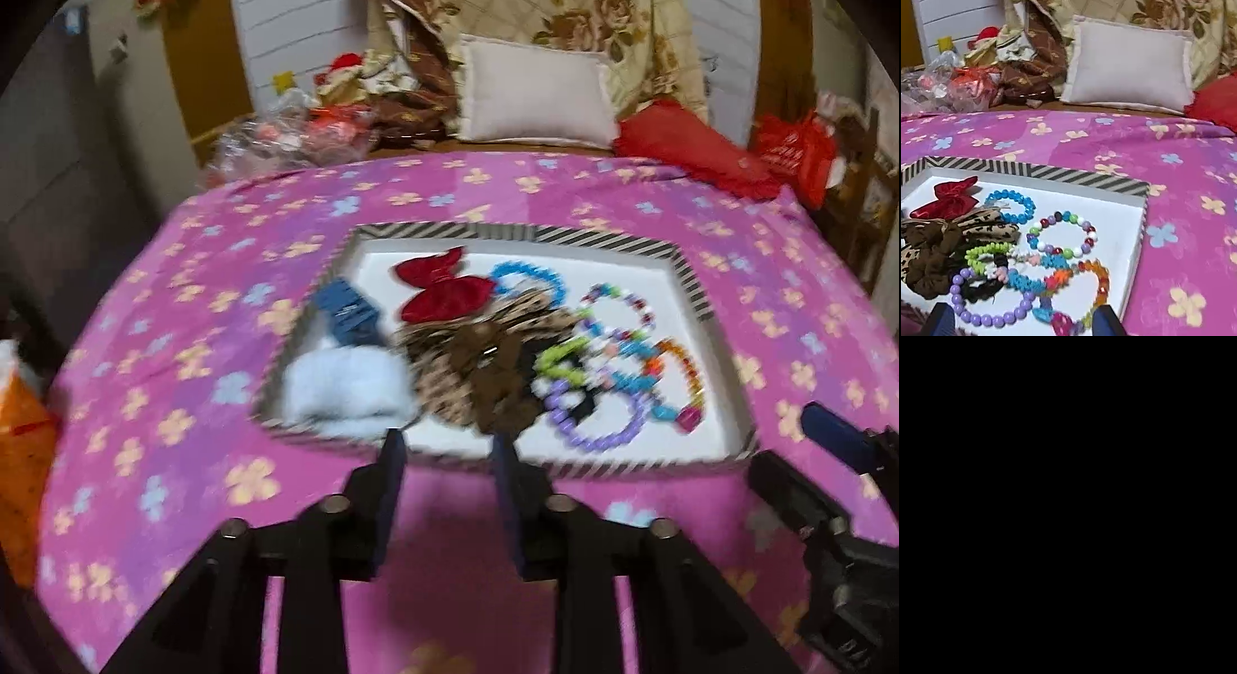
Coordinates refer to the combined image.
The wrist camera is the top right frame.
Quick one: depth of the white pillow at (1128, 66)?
Approx. 856 millimeters.
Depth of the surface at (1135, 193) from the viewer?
Approx. 328 millimeters.
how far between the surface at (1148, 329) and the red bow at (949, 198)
Approx. 265 millimeters.
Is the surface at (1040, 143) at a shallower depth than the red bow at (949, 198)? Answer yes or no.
No.
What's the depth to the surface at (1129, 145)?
Approx. 487 millimeters.
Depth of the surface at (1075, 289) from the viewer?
Approx. 230 millimeters.
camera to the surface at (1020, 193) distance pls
Approx. 354 millimeters.
